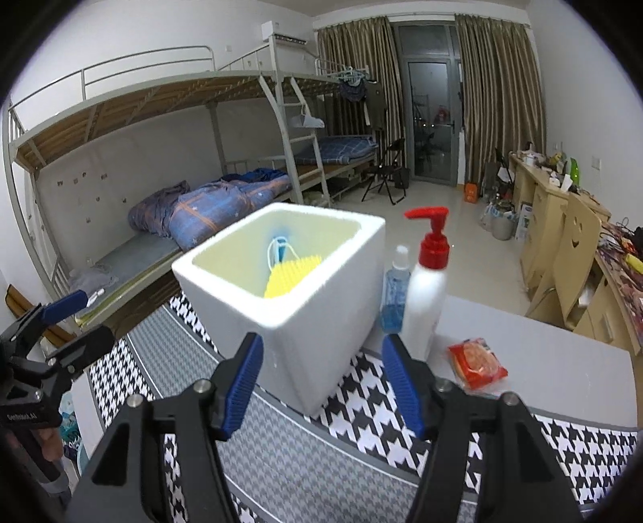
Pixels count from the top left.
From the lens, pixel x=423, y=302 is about 20 centimetres away.
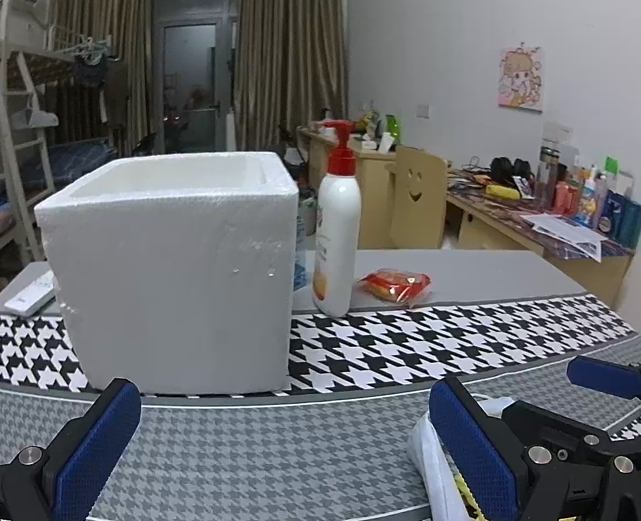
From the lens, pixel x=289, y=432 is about 23 centimetres away.
